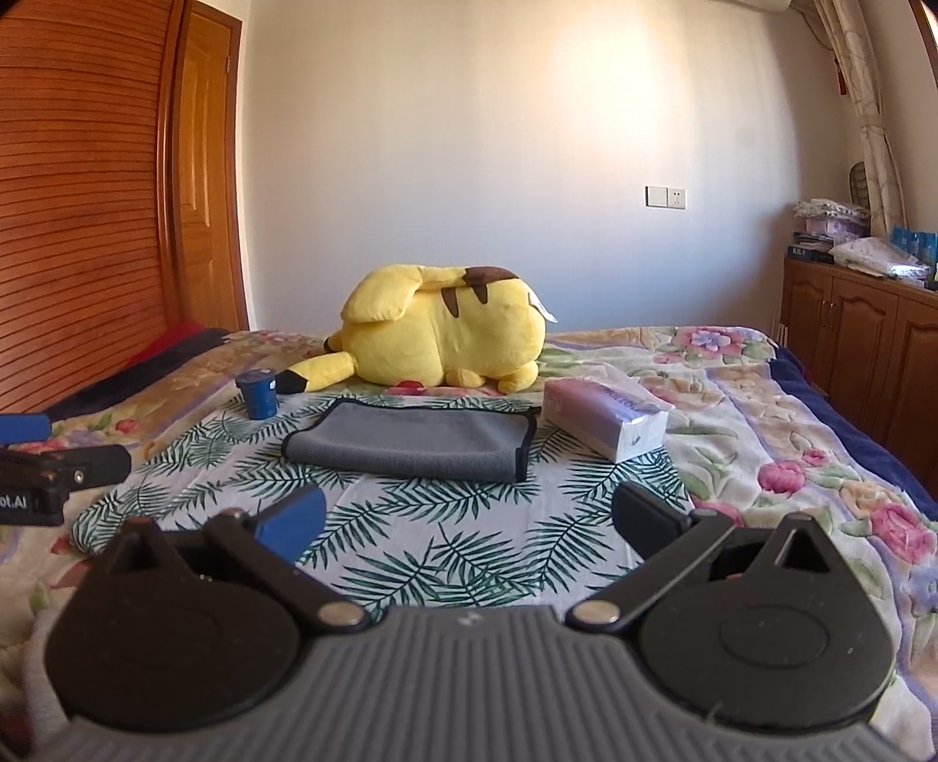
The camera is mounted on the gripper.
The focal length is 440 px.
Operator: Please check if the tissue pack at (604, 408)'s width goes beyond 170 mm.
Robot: Nope.
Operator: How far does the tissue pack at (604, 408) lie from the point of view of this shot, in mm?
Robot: It's roughly 473 mm from the lens.
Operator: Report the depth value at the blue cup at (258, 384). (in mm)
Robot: It's roughly 576 mm from the lens.
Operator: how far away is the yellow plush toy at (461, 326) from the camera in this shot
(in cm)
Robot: Around 73.5 cm.
